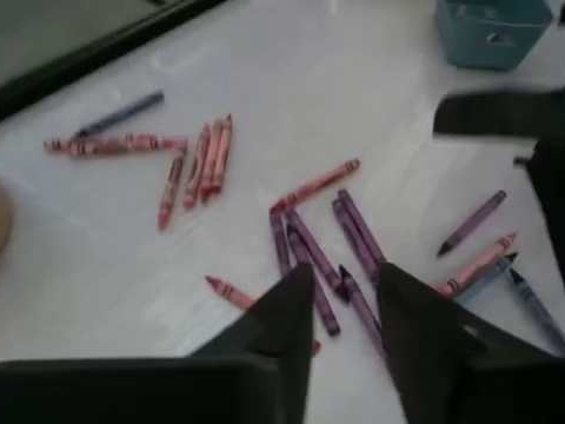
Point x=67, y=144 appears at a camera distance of 33 cm.
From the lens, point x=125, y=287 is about 26 cm away.
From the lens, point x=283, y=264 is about 27 cm away.
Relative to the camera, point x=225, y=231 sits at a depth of 29 cm.
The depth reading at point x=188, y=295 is 26 cm.
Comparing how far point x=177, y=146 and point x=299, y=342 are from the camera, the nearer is point x=299, y=342.
